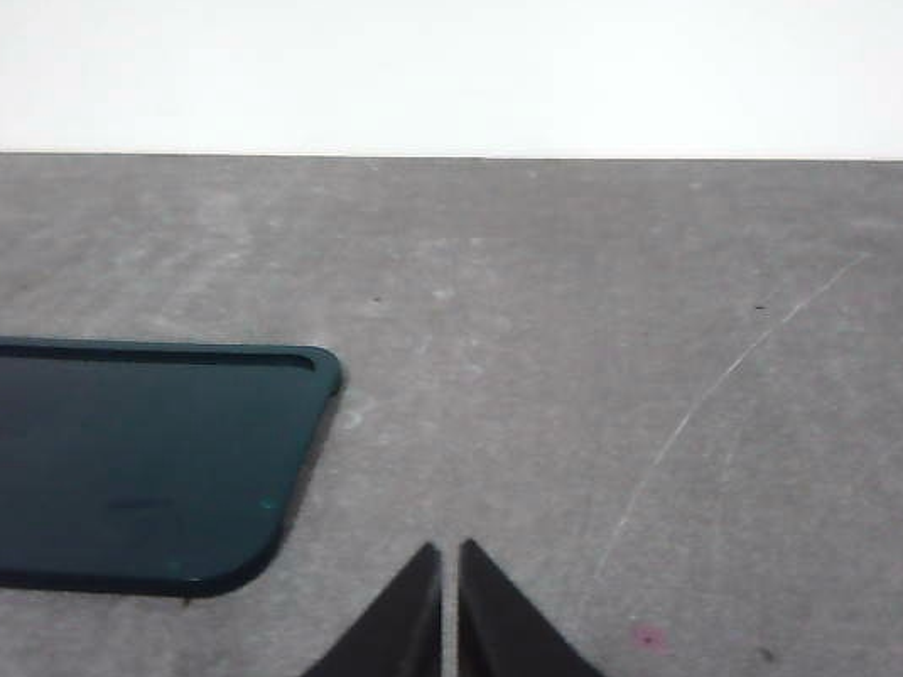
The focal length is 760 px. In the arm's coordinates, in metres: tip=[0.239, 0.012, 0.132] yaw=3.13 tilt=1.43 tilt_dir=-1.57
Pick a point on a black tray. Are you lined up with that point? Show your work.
Black tray: at (97, 463)
Going straight down, the gripper lands: below the image
Gap right in the image: about -0.159 m
Gap up in the image: about 0.176 m
Image right, in the arm's axes = (cos(yaw), sin(yaw)) = (cos(3.13), sin(3.13)) = (-1.000, 0.012)
Image up, in the arm's axes = (-sin(yaw), cos(yaw)) = (-0.012, -1.000)
Move = gap right * image right + gap up * image up = -0.159 * (-1.000, 0.012) + 0.176 * (-0.012, -1.000) = (0.157, -0.178) m
Target = tip + move = (0.239, 0.012) + (0.157, -0.178) = (0.396, -0.166) m
Distance to move = sqrt(0.157^2 + (-0.178)^2) = 0.237 m
Lined up (within 0.02 m)? 0.237 >= 0.02, so no
